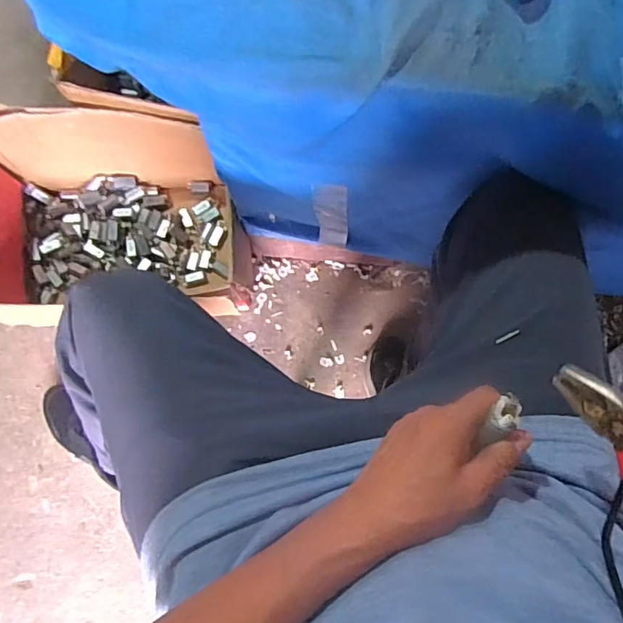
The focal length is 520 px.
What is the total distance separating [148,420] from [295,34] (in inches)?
12.27

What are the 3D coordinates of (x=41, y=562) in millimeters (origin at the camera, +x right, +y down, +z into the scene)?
(-439, 426, 912)

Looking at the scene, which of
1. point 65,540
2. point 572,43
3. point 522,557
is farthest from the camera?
point 65,540

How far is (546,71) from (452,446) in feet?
0.892

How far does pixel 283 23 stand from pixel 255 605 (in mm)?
376

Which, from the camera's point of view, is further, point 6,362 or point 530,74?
point 6,362

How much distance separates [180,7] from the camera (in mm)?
396

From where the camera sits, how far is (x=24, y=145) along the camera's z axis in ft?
3.111

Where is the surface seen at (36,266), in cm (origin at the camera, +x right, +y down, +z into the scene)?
(-45.4, -6.6, 99.0)

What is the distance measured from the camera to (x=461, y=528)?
29.2 centimetres

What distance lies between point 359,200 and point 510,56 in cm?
32.1

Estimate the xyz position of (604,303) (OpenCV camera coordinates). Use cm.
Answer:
(59.1, -1.3, 97.8)

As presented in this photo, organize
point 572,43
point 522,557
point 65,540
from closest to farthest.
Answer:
point 522,557 < point 572,43 < point 65,540

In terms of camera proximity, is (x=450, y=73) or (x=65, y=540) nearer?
(x=450, y=73)

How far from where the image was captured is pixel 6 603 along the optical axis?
893 mm

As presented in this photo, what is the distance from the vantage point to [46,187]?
1016 mm

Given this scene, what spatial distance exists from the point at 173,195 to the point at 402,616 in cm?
91.2

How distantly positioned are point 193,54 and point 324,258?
633 mm

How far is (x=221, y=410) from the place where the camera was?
0.427 m

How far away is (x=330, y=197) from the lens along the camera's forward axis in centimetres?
65.9

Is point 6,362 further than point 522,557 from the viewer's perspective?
Yes

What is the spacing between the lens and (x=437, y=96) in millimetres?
387

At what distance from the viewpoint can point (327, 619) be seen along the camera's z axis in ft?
0.924
